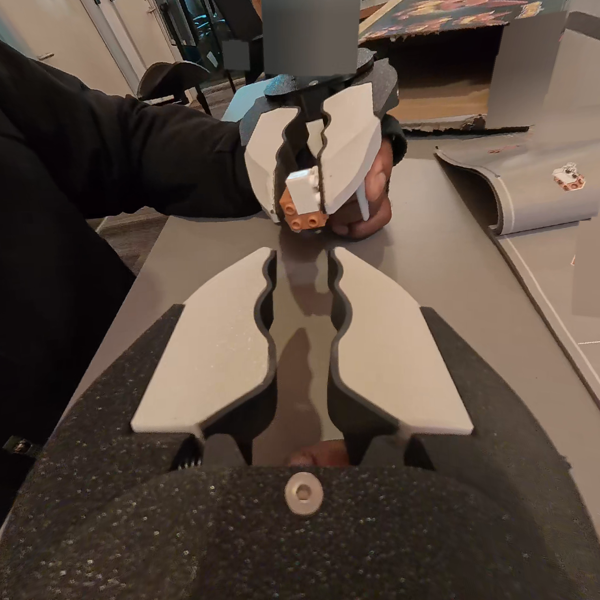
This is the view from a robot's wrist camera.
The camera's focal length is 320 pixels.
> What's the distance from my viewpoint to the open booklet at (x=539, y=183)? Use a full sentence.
The range from the camera to the open booklet at (x=539, y=183) is 0.204 meters.
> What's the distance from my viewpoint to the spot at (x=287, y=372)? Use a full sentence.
The range from the camera to the spot at (x=287, y=372) is 0.209 meters.
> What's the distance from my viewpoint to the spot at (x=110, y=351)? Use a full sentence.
The range from the camera to the spot at (x=110, y=351) is 0.259 meters.
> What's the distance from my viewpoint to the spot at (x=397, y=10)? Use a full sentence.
The range from the camera to the spot at (x=397, y=10) is 0.442 meters.
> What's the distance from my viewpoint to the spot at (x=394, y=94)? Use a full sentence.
The range from the camera to the spot at (x=394, y=94) is 0.154 meters.
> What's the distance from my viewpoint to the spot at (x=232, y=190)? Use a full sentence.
The range from the camera to the spot at (x=232, y=190) is 0.316 meters.
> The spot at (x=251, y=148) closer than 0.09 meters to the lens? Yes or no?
no
